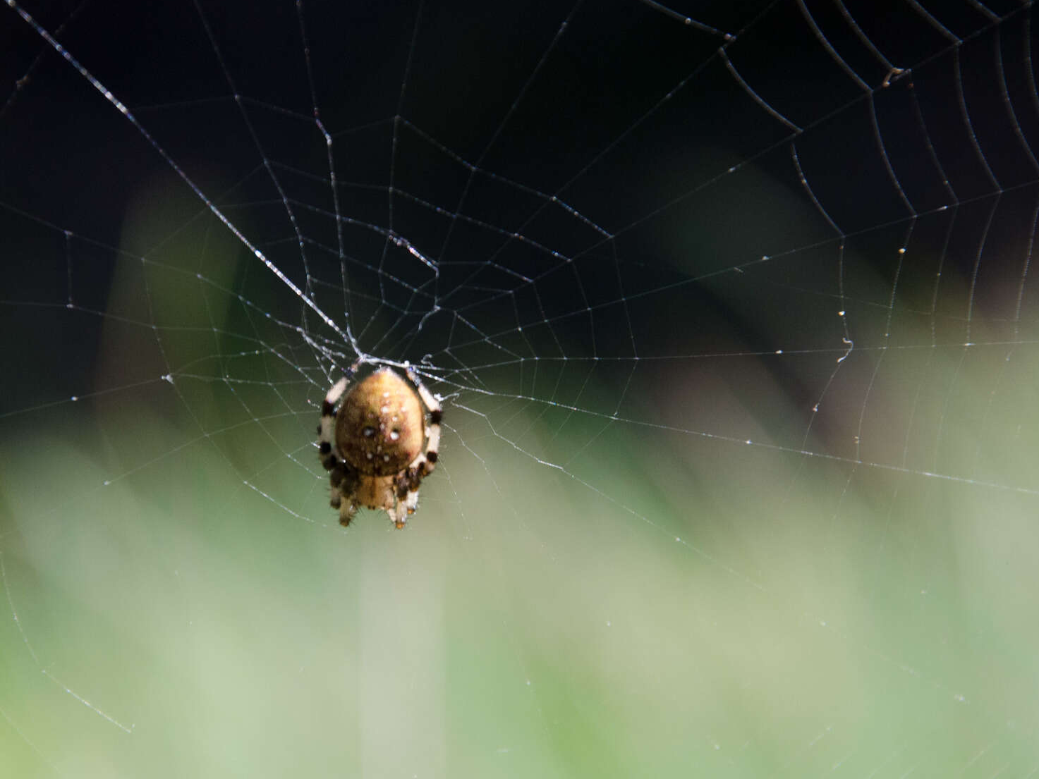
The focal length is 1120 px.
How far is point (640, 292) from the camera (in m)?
0.122
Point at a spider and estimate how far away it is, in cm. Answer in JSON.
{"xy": [379, 441], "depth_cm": 9.5}
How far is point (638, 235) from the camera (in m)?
0.124
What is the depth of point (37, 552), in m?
0.063
